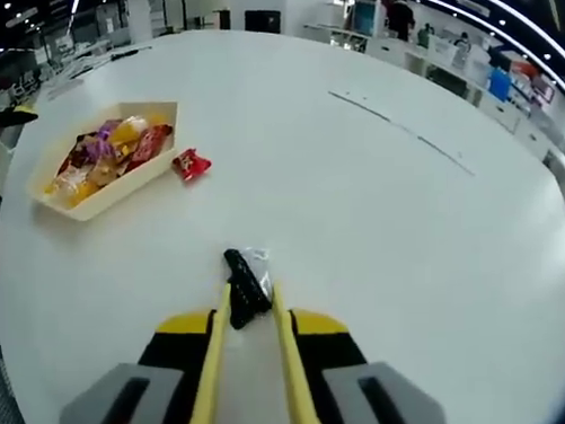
Judging by eye, the white round table at 382,211 is 206 millimeters from the camera.
The front-to-back separation from the spot at pixel 448,240 back to the spot at pixel 413,180 is 53 millimeters.
Measured from the camera, the closer of the spot at pixel 212,365 and the spot at pixel 450,191 is the spot at pixel 212,365.
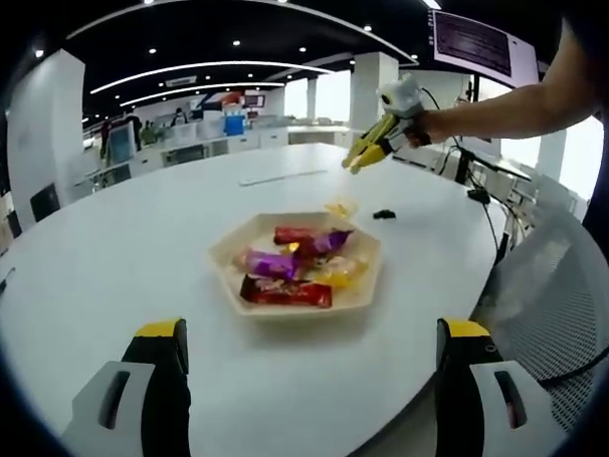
Judging by eye, the spot at pixel 404,383 is 131 millimeters from the camera.
The front-to-back separation from the beige hexagonal tray at 227,255 back to the spot at pixel 175,79 is 3776 millimeters.
Measured from the camera, the closer of the spot at pixel 243,65 and the spot at pixel 433,377 is the spot at pixel 433,377.
